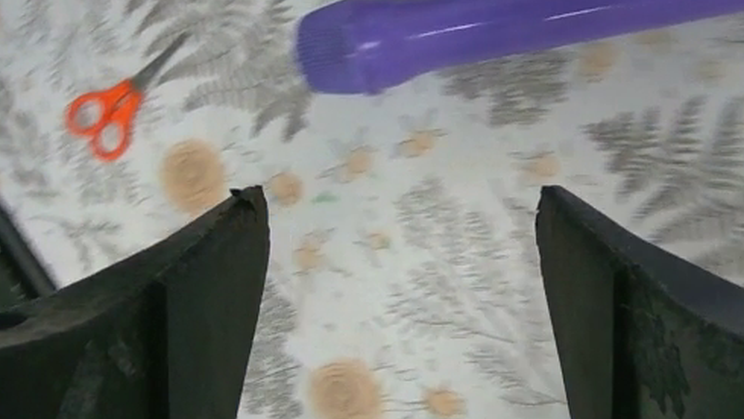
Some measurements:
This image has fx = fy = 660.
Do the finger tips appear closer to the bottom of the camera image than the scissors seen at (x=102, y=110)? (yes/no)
yes

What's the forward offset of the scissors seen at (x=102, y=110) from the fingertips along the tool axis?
16.5 cm

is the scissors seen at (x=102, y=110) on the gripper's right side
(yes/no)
no

